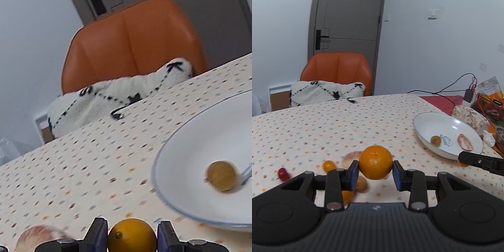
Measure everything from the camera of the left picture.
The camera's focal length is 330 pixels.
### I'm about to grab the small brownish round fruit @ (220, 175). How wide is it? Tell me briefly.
Maybe 3.1 cm.

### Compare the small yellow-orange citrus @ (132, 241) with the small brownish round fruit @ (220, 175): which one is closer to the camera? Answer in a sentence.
The small yellow-orange citrus is in front.

